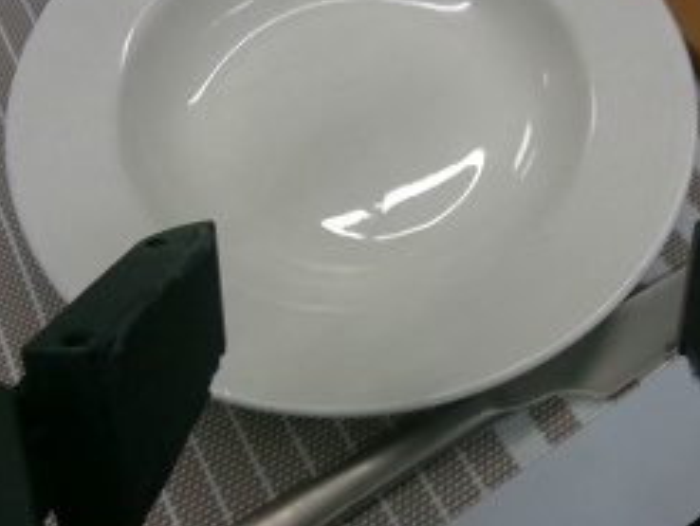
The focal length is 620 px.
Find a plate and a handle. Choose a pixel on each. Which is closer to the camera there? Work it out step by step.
Plate: pixel (357, 63), depth ≈ 23.5 cm
Handle: pixel (285, 524), depth ≈ 16.9 cm
Depths: 16.9 < 23.5
Closer to the camera: handle
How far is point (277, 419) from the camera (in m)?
0.183
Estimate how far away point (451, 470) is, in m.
0.177
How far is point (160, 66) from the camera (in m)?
0.216
